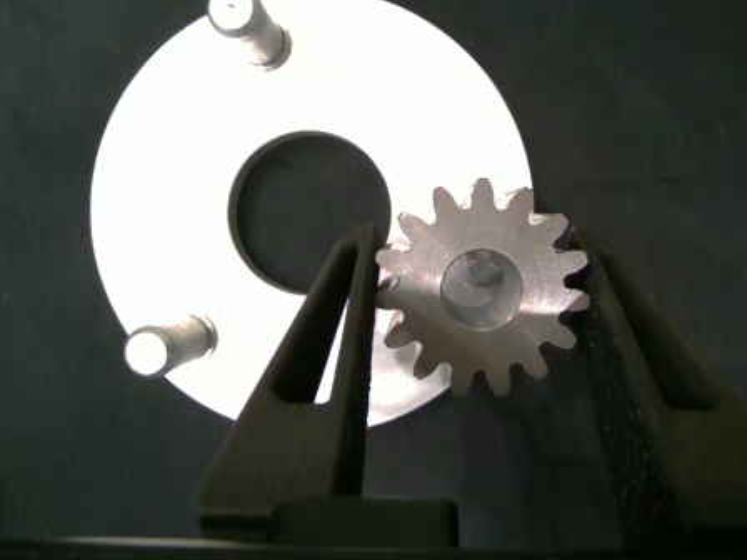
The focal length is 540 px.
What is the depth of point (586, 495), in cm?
17.7
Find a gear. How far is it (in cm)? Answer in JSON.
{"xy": [481, 295], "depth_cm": 10.9}
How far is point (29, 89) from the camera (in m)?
0.18
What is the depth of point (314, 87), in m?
0.17
